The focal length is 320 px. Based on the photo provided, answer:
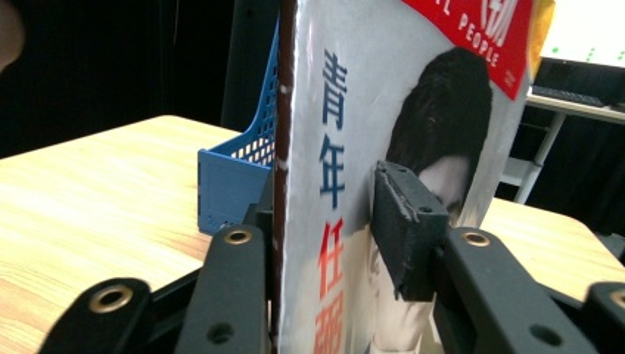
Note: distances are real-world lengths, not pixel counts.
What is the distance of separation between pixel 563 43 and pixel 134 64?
1930 millimetres

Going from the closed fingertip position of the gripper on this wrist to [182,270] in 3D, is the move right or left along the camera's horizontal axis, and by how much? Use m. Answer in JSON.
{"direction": "left", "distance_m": 0.128}

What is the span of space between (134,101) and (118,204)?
1.269 metres

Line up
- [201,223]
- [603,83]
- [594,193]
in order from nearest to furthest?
1. [201,223]
2. [603,83]
3. [594,193]

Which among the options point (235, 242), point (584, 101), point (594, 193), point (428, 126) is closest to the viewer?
point (235, 242)

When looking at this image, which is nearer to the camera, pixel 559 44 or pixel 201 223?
pixel 201 223

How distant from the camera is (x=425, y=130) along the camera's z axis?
0.124 m

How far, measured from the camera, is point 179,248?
1.046 ft

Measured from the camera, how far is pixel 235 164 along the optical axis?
11.66 inches

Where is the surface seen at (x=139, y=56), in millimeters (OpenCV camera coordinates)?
(-746, -527, 1381)

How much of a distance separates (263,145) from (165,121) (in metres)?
0.315

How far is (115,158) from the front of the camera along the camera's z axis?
18.52 inches

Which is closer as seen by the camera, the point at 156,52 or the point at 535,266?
the point at 535,266

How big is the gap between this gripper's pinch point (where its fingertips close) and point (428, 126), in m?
0.049

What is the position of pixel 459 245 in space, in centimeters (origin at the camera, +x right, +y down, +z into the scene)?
(3.2, 1.5, 6.9)

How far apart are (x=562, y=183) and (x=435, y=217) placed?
235.6cm

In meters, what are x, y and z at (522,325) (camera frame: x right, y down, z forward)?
(0.033, 0.023, 0.050)

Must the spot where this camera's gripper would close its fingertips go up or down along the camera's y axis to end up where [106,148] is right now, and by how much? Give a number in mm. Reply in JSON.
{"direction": "up", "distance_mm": 55}

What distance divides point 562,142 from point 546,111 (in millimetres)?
270

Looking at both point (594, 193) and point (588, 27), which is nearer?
point (588, 27)

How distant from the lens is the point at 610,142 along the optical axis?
1753 mm

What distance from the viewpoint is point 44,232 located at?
1.022ft

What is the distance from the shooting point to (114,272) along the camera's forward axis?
0.917ft

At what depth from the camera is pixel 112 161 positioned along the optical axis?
459mm

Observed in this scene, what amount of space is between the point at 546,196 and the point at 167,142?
2222 mm

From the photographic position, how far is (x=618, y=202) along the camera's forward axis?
1.831 metres

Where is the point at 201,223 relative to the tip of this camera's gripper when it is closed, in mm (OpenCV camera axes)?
(-125, 40, 225)
